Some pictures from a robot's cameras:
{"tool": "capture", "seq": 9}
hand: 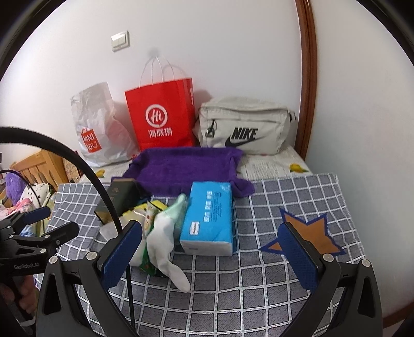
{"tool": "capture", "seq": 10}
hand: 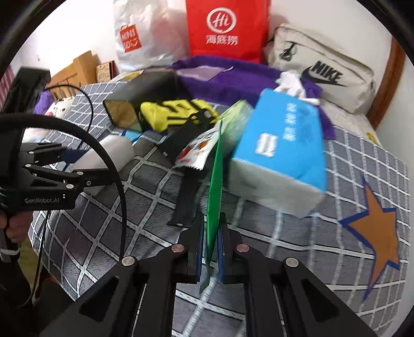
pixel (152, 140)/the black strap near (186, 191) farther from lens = pixel (152, 140)
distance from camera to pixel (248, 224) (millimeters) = 148
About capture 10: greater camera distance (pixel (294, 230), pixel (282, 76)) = pixel (282, 76)
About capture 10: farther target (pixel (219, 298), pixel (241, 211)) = pixel (241, 211)
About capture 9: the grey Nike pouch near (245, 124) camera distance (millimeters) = 515
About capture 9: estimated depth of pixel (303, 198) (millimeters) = 362
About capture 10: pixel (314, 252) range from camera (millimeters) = 117
